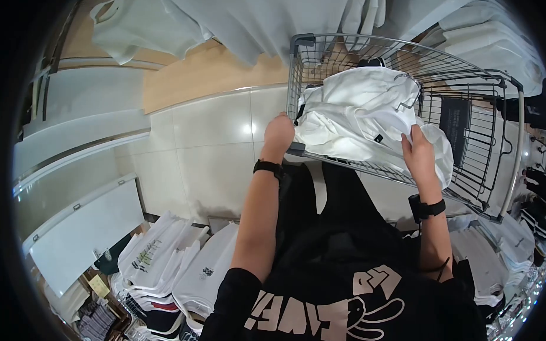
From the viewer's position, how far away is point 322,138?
0.533 m

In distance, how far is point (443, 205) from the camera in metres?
0.252

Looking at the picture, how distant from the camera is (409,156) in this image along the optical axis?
0.298 meters

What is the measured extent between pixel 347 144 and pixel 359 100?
0.152 meters

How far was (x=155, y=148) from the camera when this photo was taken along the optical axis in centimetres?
164.5

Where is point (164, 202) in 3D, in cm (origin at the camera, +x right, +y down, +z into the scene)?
(-127.4, 35.7, 182.1)

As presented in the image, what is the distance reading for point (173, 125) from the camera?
1.494 metres

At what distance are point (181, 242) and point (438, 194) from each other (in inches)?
54.05

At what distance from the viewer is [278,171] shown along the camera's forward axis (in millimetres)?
401

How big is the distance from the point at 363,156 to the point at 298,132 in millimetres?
219

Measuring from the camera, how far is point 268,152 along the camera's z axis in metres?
0.418

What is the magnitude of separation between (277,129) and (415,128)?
1.081ft

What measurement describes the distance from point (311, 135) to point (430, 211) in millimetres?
391

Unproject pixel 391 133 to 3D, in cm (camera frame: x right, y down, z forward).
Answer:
(40.9, -13.4, 52.4)

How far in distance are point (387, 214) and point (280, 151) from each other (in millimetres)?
1350

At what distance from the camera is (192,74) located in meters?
1.195

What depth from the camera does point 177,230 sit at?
1.175 meters

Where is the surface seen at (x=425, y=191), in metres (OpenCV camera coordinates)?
(0.314, 0.041, 0.275)
